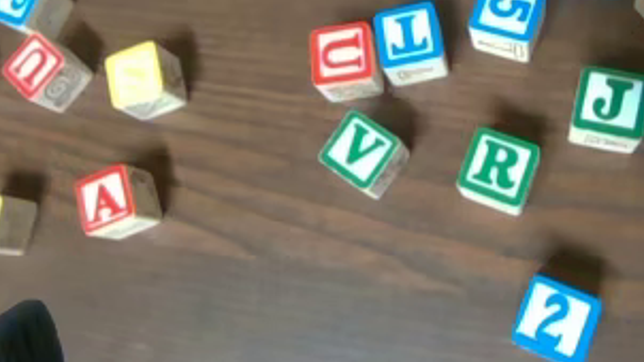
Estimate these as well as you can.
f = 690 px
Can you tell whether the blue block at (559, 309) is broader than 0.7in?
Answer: Yes.
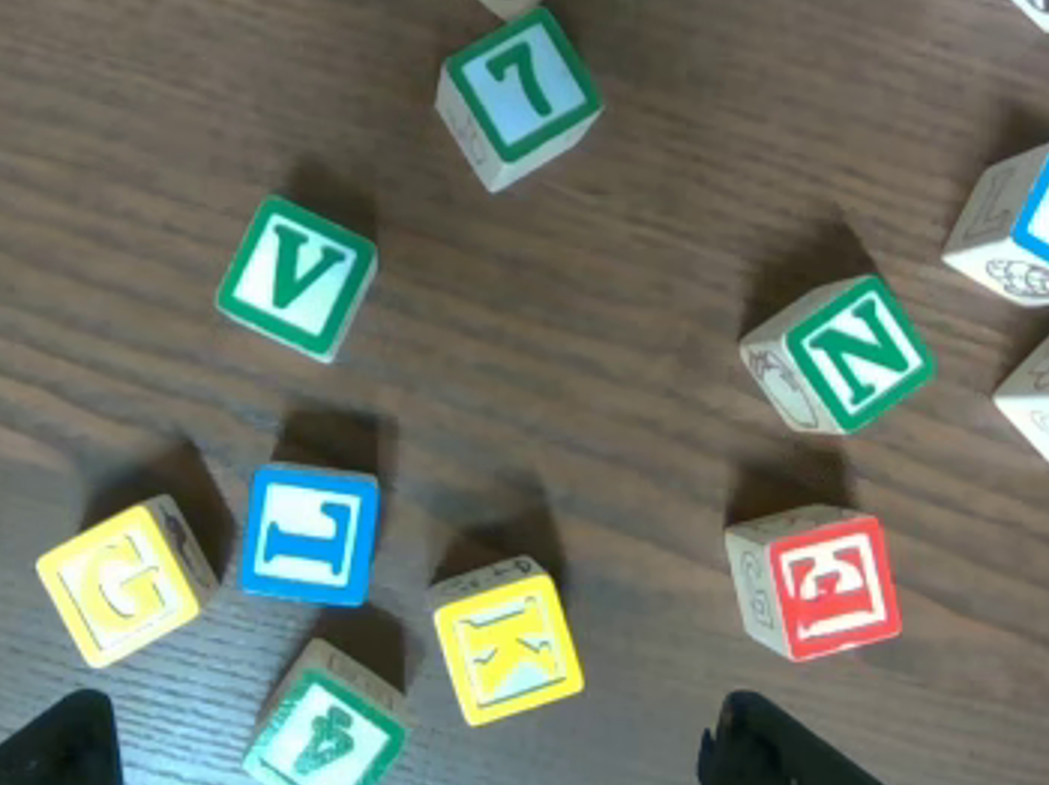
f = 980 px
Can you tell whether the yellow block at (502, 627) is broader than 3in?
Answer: No.
